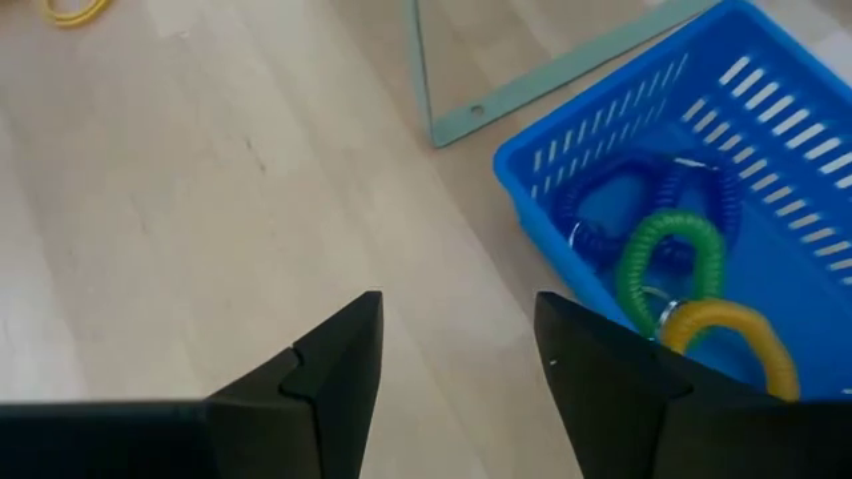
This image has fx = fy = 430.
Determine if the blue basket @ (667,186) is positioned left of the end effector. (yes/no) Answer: No.
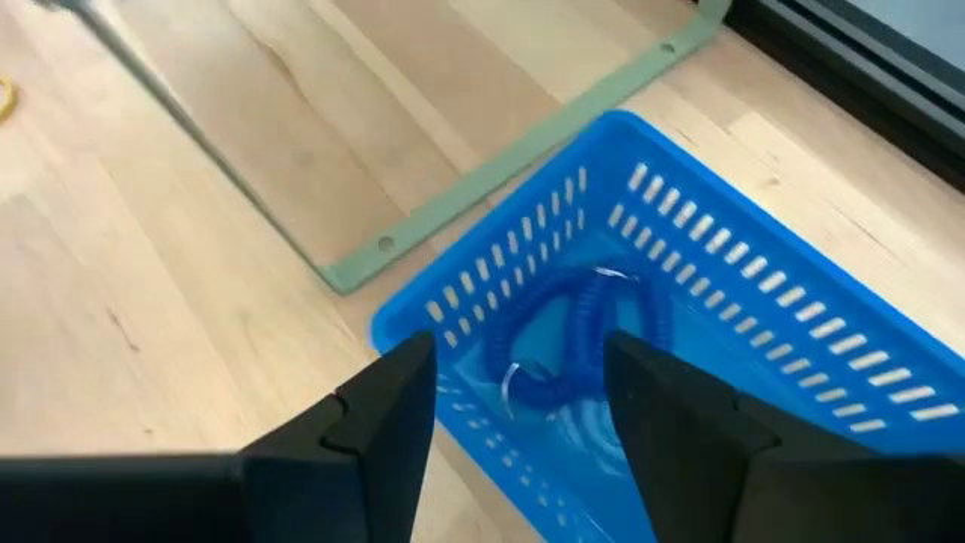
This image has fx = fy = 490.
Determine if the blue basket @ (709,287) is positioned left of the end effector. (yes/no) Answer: No.
